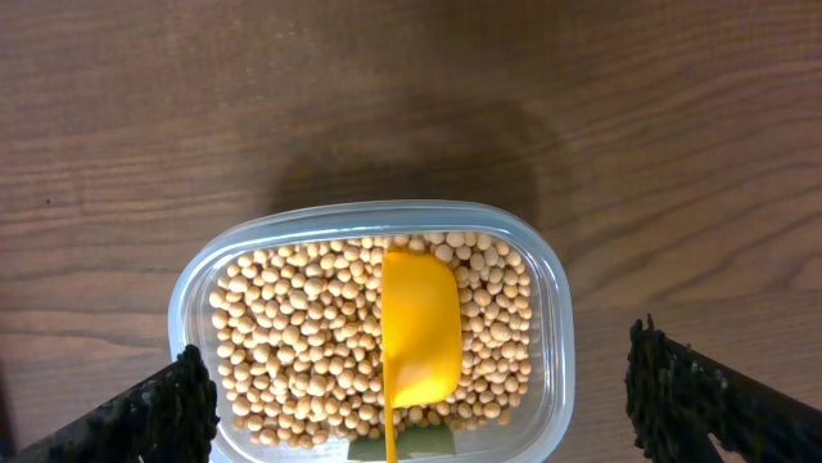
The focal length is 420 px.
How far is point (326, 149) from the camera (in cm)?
22.6
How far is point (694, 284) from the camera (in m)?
0.233
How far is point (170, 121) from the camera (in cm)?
22.6
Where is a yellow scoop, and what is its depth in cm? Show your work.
Position in the image: (420, 301)
Edges: (383, 357), (460, 357)
Apparent size = 460 - 383 = 77 px
Physical size ≈ 3.1 cm
Distance from the camera = focal length × physical size / apparent size = 420 × 3.1 / 77 = 16.9 cm
